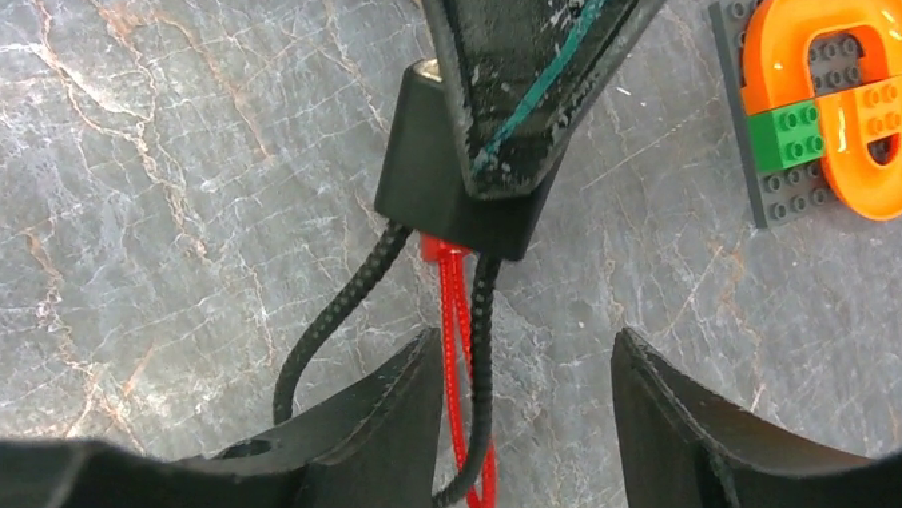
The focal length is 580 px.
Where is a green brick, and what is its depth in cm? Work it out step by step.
Position in the image: (786, 138)
Edge pixels: (752, 146), (818, 129)
Span in pixels = sqrt((818 - 752)^2 + (146 - 129)^2) = 68 px
Real span: about 3.6 cm
Depth = focal length * real span / span in pixels = 580 * 3.6 / 68 = 30.7 cm
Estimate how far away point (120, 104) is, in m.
0.21
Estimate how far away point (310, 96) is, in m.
0.24
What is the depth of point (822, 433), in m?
0.36
